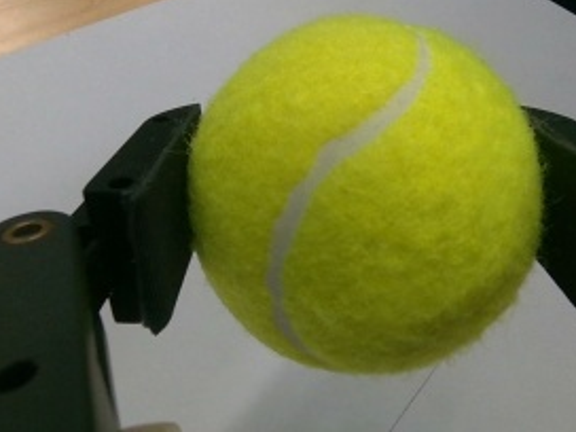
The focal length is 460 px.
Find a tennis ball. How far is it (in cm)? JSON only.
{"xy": [365, 172], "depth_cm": 7.2}
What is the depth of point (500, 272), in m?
0.079
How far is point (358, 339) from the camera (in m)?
0.079
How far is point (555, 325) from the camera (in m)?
0.238
